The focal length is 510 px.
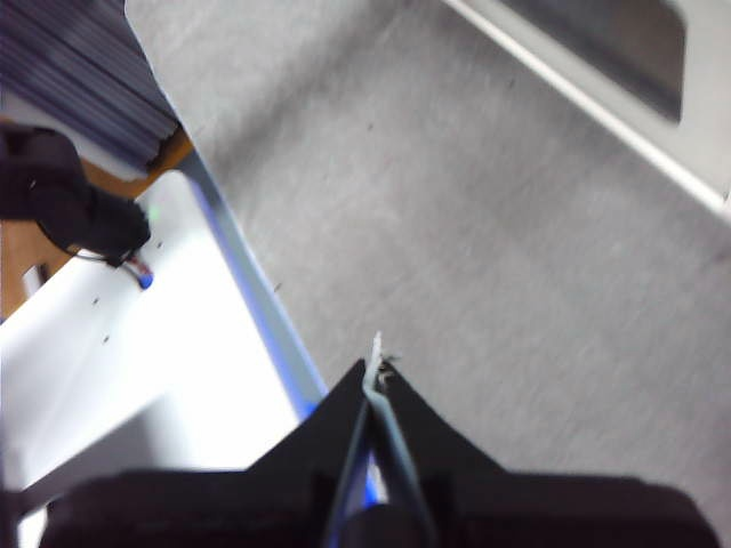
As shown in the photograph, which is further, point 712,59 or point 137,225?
point 137,225

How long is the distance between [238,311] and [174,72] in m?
0.330

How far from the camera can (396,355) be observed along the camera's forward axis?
1.189 feet

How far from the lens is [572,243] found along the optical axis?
1.117 feet

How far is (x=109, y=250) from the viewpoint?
503 mm

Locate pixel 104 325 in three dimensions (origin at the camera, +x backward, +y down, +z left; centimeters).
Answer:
(-52.2, 5.4, 27.2)

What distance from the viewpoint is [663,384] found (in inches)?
11.63

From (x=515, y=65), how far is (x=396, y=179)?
0.412 feet

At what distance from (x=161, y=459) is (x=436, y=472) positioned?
42.6 centimetres

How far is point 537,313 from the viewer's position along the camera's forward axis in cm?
33.7

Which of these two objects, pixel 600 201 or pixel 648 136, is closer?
pixel 648 136

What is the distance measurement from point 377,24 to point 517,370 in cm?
34.1

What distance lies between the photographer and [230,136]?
1.729 feet

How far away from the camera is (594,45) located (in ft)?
0.888

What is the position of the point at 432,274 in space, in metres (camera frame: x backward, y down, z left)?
(-0.380, 0.002, -0.043)

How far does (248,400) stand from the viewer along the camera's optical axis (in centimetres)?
41.6

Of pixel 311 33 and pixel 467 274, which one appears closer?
pixel 467 274

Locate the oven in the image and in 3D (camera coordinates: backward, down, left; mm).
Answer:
[640,80], at (-257, -95, -132)
